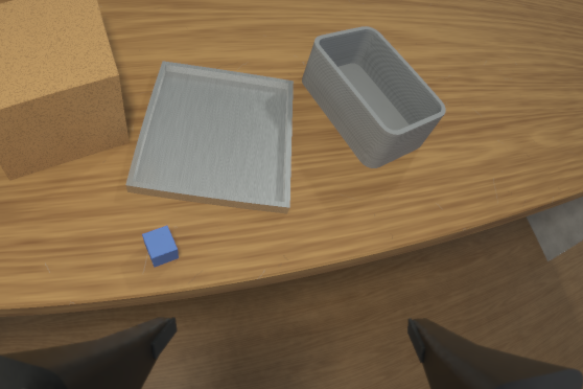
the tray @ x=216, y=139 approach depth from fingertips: 30 centimetres
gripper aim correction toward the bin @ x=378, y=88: right 8 centimetres and up 11 centimetres
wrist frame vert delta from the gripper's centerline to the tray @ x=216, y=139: up 5 centimetres
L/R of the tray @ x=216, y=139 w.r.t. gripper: left
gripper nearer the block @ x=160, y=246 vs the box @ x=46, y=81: the block
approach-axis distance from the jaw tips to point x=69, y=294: 17 centimetres
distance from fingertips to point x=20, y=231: 32 centimetres
